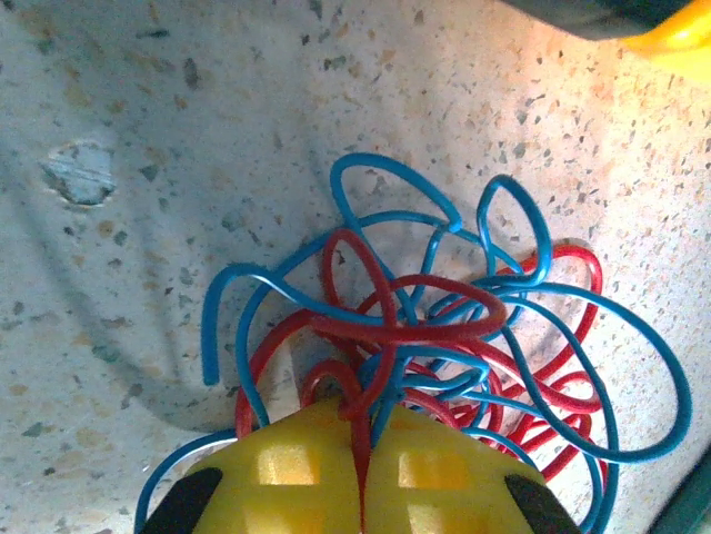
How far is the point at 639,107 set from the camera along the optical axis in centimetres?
11.0

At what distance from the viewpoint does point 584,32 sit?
0.056 m

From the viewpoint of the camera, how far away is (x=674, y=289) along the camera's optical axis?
0.158 metres

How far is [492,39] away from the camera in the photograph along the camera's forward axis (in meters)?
0.081

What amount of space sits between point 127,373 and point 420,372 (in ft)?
0.197

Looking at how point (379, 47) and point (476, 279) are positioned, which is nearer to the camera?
point (379, 47)

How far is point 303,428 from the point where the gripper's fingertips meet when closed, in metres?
0.021

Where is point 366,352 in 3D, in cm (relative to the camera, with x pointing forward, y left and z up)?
(8.6, -0.2, -1.7)

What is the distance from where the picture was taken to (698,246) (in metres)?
0.155

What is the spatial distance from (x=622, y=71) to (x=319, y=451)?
10.8 centimetres

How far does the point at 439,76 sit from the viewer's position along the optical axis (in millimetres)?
79

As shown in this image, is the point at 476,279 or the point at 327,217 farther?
the point at 476,279

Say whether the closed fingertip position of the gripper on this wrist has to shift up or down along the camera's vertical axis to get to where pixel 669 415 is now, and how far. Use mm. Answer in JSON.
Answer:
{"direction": "down", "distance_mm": 37}

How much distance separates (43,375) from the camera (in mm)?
64

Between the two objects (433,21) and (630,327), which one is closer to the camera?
(433,21)

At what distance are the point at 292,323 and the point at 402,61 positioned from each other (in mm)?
50

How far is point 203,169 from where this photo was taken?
2.56 inches

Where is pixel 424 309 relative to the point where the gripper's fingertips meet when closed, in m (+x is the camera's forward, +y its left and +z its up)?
(0.004, -0.014, 0.024)

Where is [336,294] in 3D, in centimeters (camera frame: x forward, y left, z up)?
(8.2, 0.4, -0.5)

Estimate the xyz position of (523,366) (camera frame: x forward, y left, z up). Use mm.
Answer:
(98, -38, -23)

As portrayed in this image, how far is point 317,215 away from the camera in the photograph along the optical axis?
77 mm

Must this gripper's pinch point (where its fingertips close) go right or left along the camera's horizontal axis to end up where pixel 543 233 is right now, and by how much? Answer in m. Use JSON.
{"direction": "right", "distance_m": 0.035}

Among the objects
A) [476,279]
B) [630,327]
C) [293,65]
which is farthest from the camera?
[630,327]

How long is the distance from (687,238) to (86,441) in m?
0.182

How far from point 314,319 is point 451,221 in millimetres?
35

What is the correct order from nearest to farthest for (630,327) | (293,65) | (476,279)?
1. (293,65)
2. (476,279)
3. (630,327)

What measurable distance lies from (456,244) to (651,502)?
246mm
